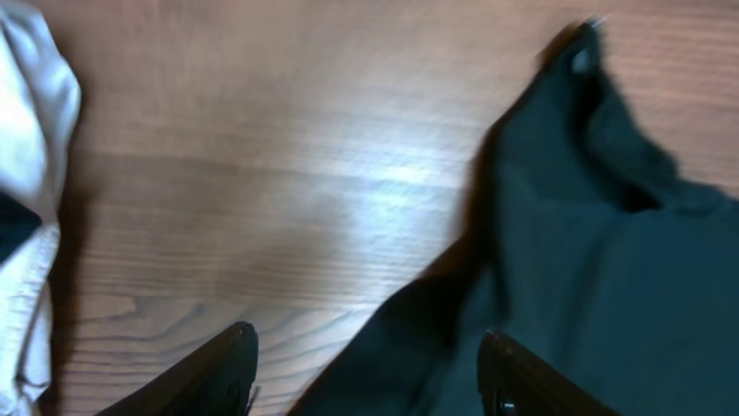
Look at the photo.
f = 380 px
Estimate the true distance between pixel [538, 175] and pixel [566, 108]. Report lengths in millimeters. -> Approximately 52 millimeters
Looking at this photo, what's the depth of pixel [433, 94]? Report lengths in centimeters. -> Approximately 25.2 centimeters
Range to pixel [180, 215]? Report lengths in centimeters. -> Approximately 23.0 centimeters
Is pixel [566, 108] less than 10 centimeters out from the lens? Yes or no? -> No
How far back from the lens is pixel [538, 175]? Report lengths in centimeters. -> Approximately 26.9 centimeters
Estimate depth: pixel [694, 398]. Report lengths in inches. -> Approximately 12.0 inches
